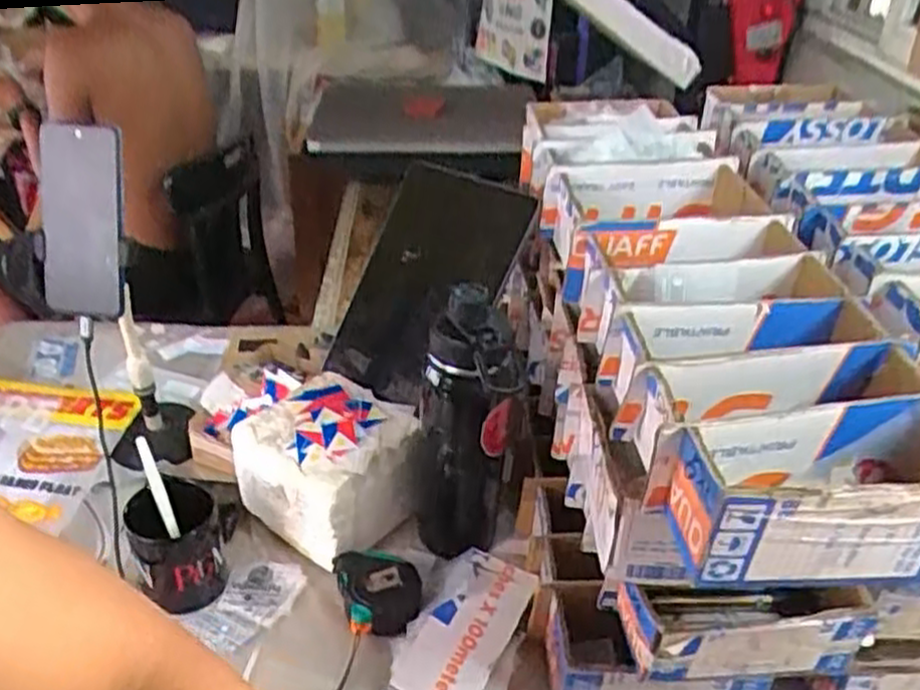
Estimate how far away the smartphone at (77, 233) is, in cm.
71.3
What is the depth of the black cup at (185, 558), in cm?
73.9
